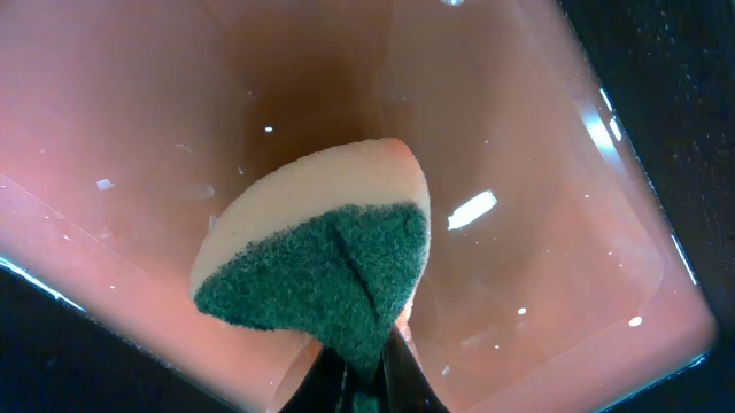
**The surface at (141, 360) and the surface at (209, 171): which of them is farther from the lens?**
surface at (141, 360)

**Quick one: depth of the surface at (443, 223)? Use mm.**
123

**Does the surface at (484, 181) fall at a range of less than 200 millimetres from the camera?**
yep

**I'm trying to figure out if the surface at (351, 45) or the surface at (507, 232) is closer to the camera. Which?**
surface at (351, 45)

